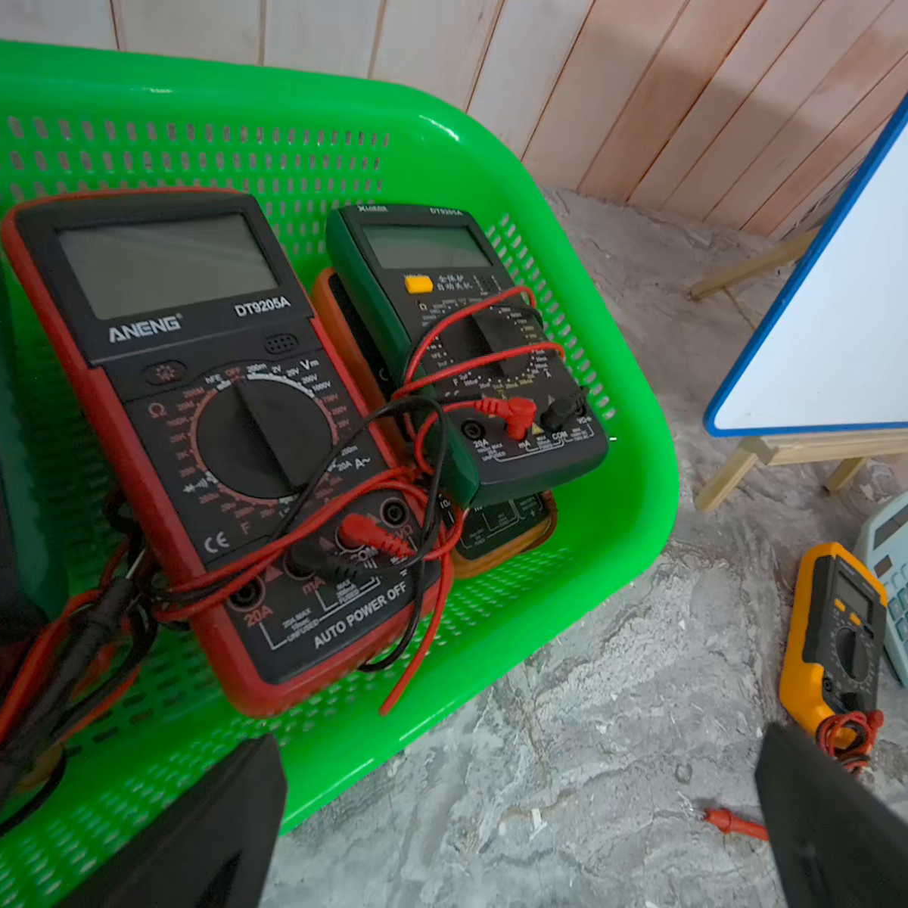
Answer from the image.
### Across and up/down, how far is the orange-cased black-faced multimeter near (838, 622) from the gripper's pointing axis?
Right: 23.8 cm; down: 18.2 cm.

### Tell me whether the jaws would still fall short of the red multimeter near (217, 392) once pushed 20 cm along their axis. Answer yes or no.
No.

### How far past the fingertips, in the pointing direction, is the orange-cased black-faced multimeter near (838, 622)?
Around 22.6 cm.

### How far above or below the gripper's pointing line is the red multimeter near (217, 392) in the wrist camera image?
Up: 2.8 cm.

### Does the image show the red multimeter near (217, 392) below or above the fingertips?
Above.

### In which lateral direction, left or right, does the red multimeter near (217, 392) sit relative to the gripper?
Left.

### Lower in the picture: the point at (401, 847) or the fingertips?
The point at (401, 847).

